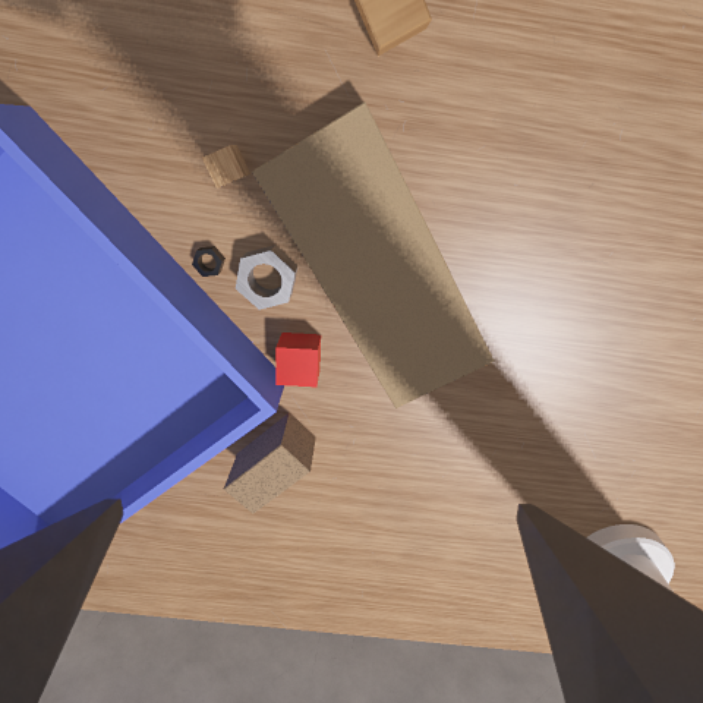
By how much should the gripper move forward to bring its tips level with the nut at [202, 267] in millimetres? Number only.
269
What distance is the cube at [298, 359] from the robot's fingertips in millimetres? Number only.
259
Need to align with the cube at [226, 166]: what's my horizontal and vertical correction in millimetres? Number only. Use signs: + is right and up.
-81, +64
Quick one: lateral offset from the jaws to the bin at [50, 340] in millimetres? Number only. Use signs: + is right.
-235
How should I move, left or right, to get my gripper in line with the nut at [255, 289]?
left
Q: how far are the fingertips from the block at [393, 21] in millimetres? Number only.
280
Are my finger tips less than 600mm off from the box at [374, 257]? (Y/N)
Y.
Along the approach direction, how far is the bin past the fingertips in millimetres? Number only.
272
